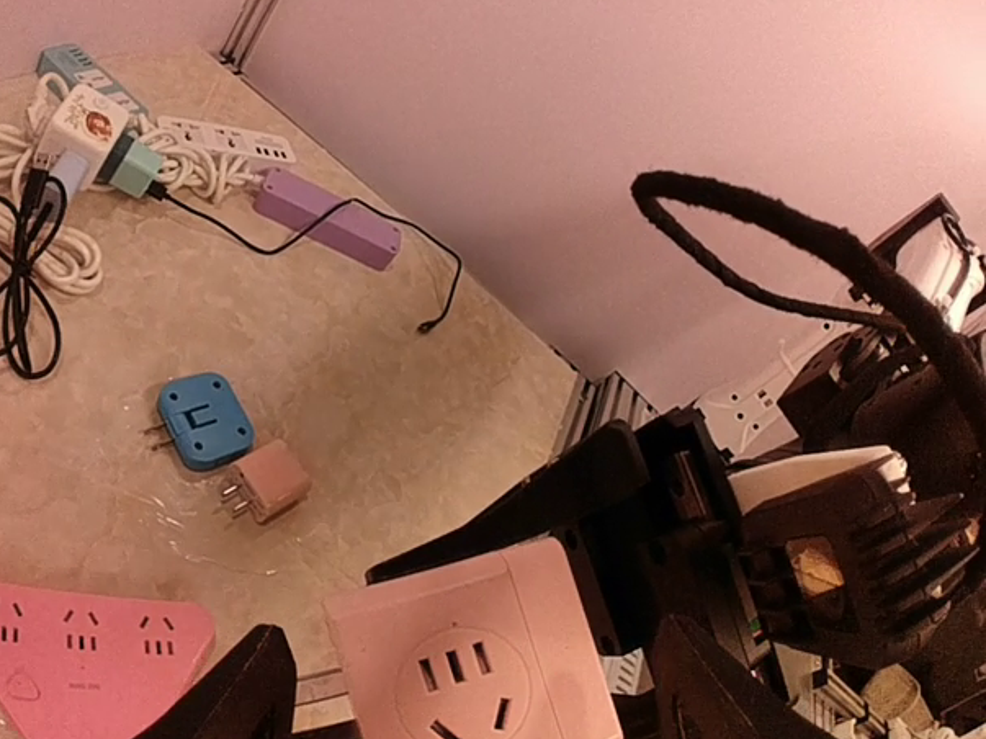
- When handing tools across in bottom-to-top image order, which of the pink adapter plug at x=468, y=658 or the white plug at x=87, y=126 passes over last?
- the white plug
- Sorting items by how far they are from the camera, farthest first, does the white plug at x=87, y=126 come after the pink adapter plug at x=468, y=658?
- no
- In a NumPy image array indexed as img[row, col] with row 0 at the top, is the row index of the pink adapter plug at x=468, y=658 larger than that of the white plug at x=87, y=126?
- yes
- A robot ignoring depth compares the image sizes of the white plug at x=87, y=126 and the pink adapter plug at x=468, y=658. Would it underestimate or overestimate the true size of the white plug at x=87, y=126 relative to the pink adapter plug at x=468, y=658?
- underestimate
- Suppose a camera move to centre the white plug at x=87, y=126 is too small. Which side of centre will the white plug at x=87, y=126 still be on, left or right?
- left
